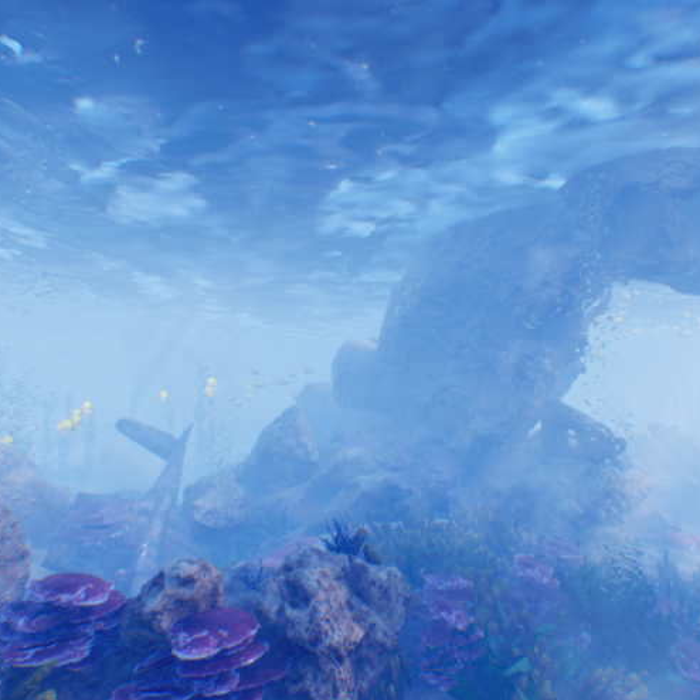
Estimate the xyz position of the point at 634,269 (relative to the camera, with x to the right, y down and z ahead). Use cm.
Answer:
(974, -274, 1496)

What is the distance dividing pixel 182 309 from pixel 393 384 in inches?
1022

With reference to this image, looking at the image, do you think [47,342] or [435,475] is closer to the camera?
[435,475]

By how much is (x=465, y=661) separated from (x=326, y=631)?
2.77 meters

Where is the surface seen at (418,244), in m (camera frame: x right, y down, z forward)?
(3.35, -5.06, 21.57)

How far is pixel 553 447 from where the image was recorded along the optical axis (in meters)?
17.4

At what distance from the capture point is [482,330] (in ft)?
61.2

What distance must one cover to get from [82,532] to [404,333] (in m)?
13.9

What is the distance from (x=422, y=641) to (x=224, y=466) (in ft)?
51.2

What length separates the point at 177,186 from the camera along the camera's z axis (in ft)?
52.9

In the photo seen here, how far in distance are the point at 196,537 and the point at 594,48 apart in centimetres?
1744

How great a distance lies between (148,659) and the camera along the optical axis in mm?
5189

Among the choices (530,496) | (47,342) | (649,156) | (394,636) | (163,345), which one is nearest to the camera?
(394,636)

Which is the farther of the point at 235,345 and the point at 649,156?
the point at 235,345

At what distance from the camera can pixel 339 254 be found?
77.0 ft

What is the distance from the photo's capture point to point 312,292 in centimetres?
3279

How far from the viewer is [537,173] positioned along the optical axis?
46.9ft

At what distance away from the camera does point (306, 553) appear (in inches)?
258

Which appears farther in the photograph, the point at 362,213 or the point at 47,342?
the point at 47,342

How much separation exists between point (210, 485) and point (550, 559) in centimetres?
1122

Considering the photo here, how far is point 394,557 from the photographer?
1044 centimetres

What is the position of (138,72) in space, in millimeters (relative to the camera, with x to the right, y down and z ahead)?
(-4682, -6172, 10415)

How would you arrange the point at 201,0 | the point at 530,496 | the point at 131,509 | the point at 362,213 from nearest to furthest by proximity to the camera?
1. the point at 201,0
2. the point at 131,509
3. the point at 530,496
4. the point at 362,213
